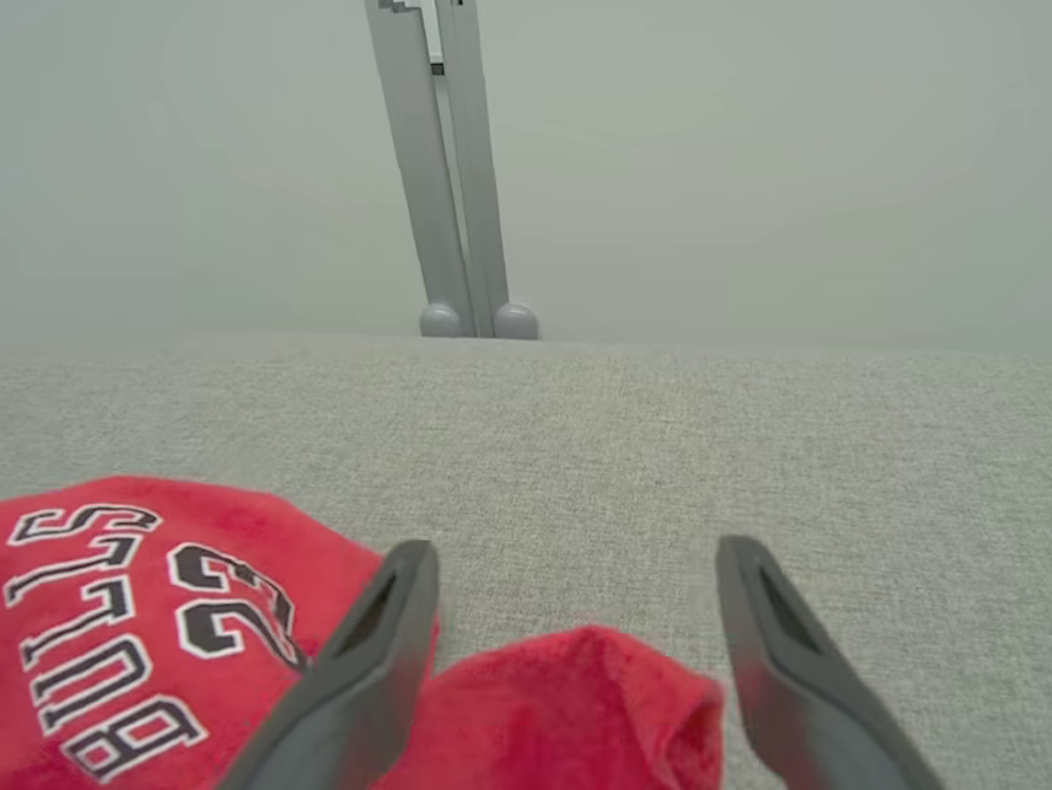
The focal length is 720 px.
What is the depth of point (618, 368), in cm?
31.5
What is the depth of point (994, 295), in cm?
56.2
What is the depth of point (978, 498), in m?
0.23
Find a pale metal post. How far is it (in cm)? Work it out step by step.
Location: (475, 166)
Opposite edges: (399, 170), (491, 153)
Apparent size = sqrt((491 - 399)**2 + (170 - 153)**2) = 94 px
Actual size ~ 7.7 cm
Depth = focal length * actual size / apparent size = 720 * 7.7 / 94 = 59.0 cm
